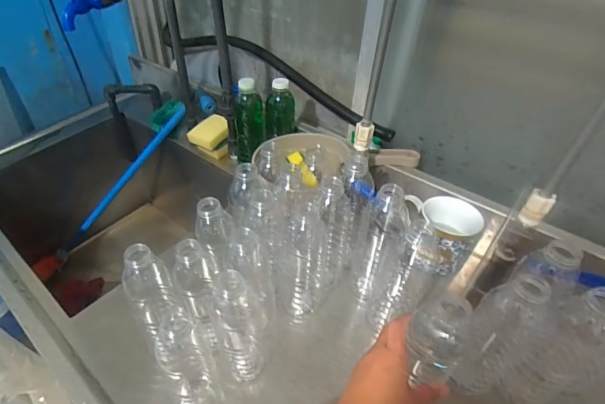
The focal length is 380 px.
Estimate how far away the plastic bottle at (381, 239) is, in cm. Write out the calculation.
Opposite edges: (403, 190), (353, 284)
Real size ≈ 15.6 cm
Size in the image = sqrt((403 - 353)^2 + (284 - 190)^2) = 106 px
Distance = focal length * real size / size in the image = 380 * 15.6 / 106 = 55.9 cm
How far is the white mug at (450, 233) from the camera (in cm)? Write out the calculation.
Opposite edges: (443, 195), (443, 276)
Real size ≈ 13.1 cm
Size in the image = 276 - 195 = 81 px
Distance = focal length * real size / size in the image = 380 * 13.1 / 81 = 61.5 cm
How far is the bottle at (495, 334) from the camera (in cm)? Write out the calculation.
Opposite edges: (538, 275), (461, 391)
Real size ≈ 16.2 cm
Size in the image = sqrt((538 - 461)^2 + (391 - 275)^2) = 139 px
Distance = focal length * real size / size in the image = 380 * 16.2 / 139 = 44.3 cm
